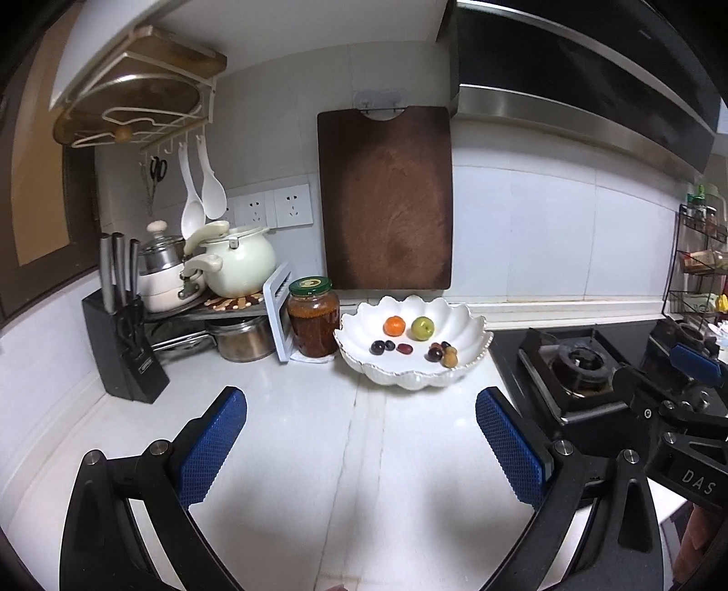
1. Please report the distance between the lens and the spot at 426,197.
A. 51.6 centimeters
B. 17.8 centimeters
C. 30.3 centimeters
A
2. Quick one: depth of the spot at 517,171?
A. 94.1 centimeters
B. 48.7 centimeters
B
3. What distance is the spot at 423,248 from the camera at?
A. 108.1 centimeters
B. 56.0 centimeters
B
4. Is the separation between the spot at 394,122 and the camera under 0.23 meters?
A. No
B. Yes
A
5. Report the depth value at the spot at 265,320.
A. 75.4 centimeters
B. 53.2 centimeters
B
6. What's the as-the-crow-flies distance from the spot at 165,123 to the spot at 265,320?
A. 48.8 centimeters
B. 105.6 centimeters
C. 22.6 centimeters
A
